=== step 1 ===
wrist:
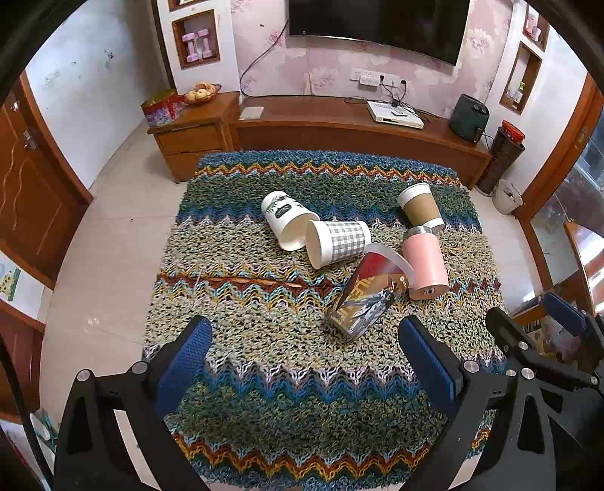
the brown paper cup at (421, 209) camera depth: 35.8 cm
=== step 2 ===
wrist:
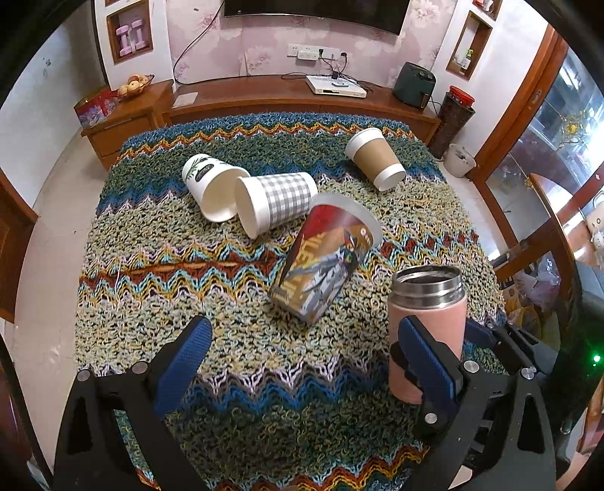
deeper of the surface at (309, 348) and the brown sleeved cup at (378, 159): The brown sleeved cup at (378, 159)
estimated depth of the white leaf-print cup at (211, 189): 23.4 cm
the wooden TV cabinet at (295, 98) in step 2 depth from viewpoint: 102.0 cm
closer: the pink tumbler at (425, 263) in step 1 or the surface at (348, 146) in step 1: The pink tumbler at (425, 263) in step 1
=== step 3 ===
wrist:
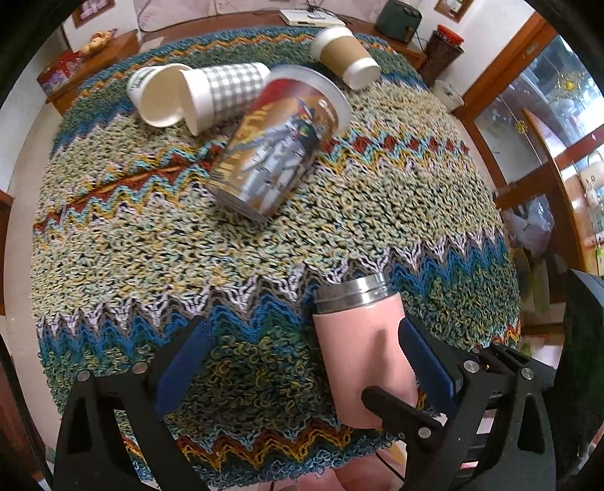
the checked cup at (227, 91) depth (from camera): 16.2 cm
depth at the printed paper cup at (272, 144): 14.1 cm
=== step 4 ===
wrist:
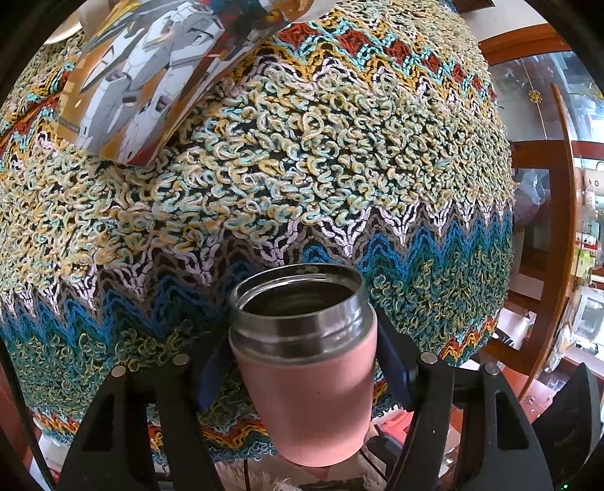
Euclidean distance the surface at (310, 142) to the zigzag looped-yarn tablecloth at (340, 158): 1.8 cm
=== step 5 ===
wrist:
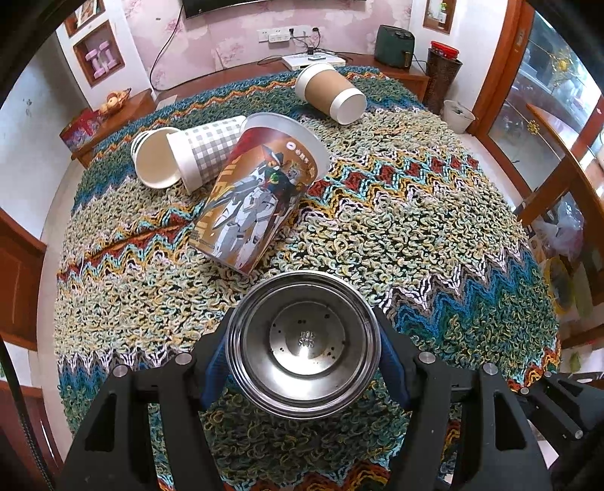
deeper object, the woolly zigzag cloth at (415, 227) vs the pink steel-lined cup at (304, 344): The woolly zigzag cloth
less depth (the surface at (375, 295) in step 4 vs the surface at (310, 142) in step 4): The surface at (310, 142) in step 4
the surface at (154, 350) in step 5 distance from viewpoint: 16.5 cm
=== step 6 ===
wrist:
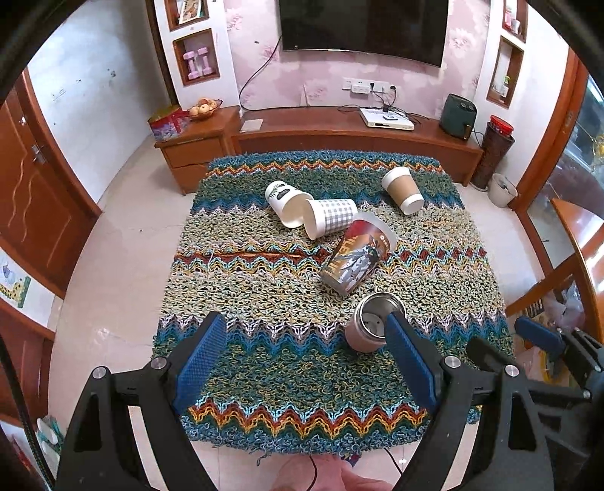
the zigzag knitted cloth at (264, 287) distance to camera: 37.6 cm
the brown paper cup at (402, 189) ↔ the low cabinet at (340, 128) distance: 101.2 cm
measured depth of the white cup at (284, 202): 39.0 cm
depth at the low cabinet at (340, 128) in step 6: 122.8 cm
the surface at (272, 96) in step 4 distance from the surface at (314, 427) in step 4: 15.7 cm
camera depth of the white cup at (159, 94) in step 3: 15.7 cm
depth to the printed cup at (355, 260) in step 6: 32.5 cm
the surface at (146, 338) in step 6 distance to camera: 94.8 cm
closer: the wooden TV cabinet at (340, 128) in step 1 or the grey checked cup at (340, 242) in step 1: The grey checked cup
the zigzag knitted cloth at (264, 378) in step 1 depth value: 28.0 cm
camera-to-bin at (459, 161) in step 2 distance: 137.0 cm
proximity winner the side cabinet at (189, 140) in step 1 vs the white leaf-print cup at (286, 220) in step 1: The white leaf-print cup
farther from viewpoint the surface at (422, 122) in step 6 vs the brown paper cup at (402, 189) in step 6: The surface at (422, 122) in step 6
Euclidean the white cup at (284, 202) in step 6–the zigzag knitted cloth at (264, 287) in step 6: 14.8 cm
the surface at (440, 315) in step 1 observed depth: 31.7 cm
